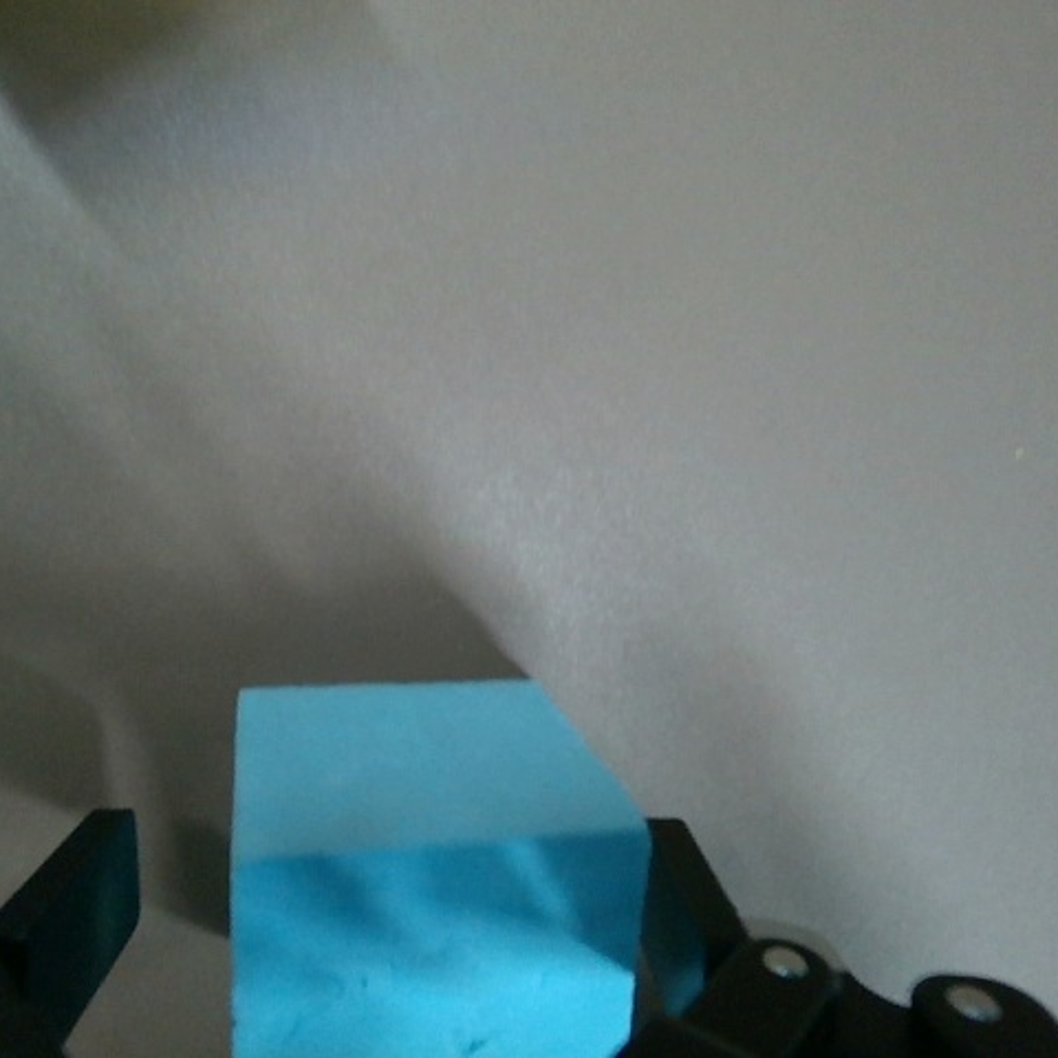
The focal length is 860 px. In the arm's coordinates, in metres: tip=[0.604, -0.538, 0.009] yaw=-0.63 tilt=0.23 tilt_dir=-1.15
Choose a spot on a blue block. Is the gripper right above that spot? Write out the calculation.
Blue block: pixel (426, 882)
Going straight down, the gripper lands at: (389, 861)
Error right in the picture ≈ 0.001 m
Error up in the picture ≈ 0.023 m (measured parallel to the ground, though from here the point appears below the landing spot)
Picture right, in the arm's axes = (cos(yaw), sin(yaw)) = (cos(-0.63), sin(-0.63)) = (0.808, -0.589)
Picture up, in the arm's axes = (-sin(yaw), cos(yaw)) = (0.589, 0.808)
Move = error right × picture right + error up × picture up = 0.001 × (0.808, -0.589) + 0.023 × (0.589, 0.808) = (0.014, 0.018) m
Target = tip + move = (0.604, -0.538) + (0.014, 0.018) = (0.618, -0.520) m
Length of the move = √(0.014² + 0.018²) = 0.023 m
Lined up (within 0.02 m)? 0.023 ≥ 0.02, so no
